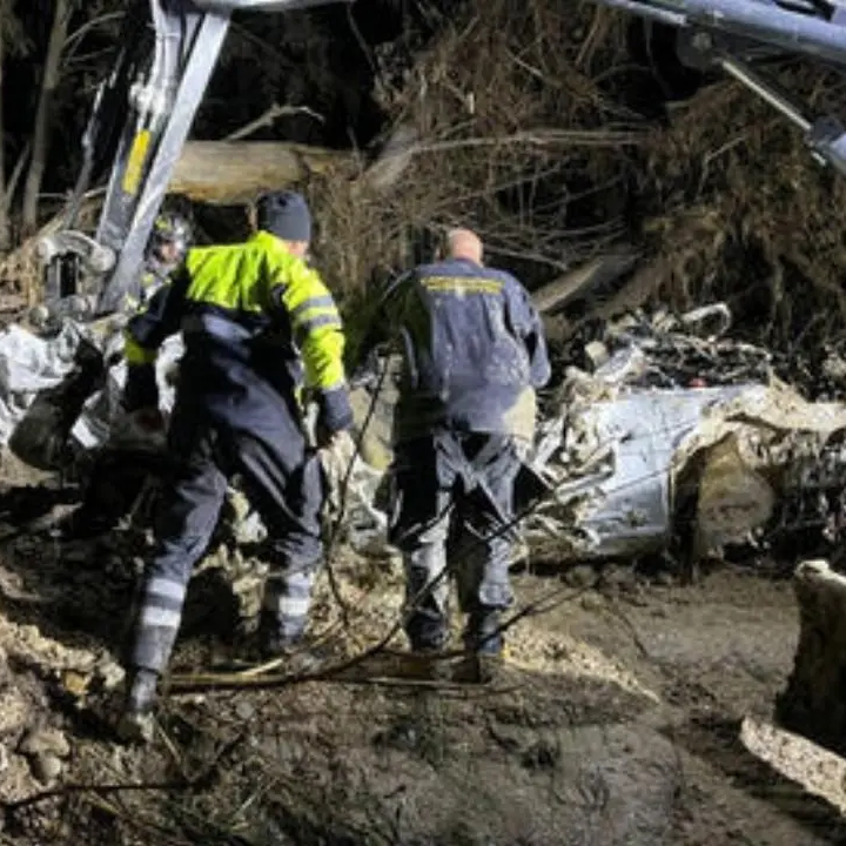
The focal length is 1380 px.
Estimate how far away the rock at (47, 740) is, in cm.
375.2
